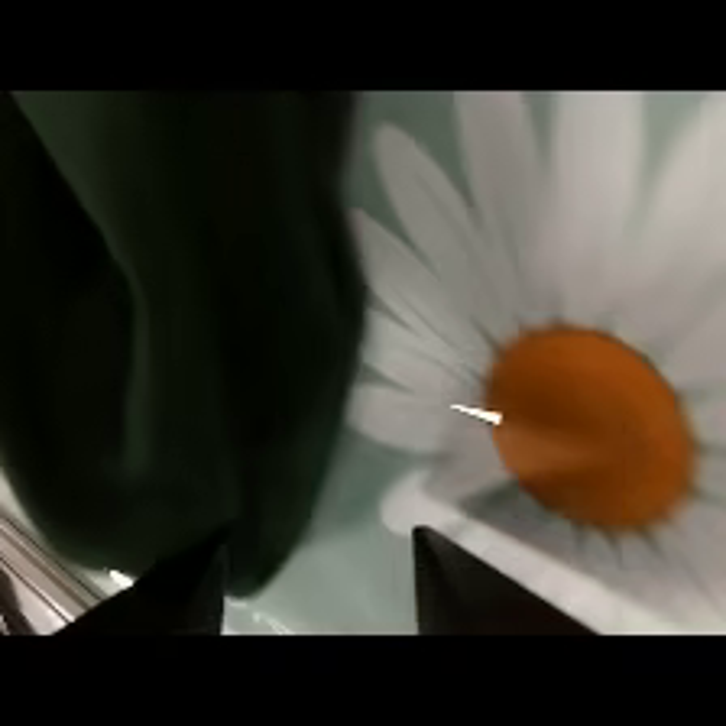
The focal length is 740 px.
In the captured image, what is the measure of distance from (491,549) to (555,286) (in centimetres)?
7.0

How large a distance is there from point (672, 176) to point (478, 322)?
46mm

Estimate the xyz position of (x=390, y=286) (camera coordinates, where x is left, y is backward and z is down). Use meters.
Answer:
(-0.016, -0.159, -0.025)

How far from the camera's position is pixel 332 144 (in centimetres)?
14.9

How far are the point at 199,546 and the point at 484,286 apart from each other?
0.293 ft

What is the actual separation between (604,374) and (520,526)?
0.046m

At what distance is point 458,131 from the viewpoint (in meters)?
0.130

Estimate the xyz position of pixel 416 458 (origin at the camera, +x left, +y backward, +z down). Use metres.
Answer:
(-0.024, -0.178, 0.013)

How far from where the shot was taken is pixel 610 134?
0.113m

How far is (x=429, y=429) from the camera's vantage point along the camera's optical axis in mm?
170

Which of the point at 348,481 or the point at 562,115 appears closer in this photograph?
the point at 562,115

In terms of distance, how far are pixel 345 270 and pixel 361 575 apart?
98 millimetres

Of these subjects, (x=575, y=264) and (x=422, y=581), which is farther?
(x=422, y=581)

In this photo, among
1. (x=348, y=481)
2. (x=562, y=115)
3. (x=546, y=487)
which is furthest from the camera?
(x=348, y=481)

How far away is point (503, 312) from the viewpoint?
0.141 metres

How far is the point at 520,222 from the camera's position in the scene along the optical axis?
0.428ft

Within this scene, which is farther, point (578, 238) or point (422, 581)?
point (422, 581)

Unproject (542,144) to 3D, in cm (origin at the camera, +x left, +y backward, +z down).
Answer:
(-3.7, -12.1, -4.2)

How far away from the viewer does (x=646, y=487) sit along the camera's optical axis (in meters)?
0.136

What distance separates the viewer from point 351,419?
19.0 centimetres

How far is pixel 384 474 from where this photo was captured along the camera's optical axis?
190 mm

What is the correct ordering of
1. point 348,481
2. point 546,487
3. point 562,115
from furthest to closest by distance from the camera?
point 348,481
point 546,487
point 562,115
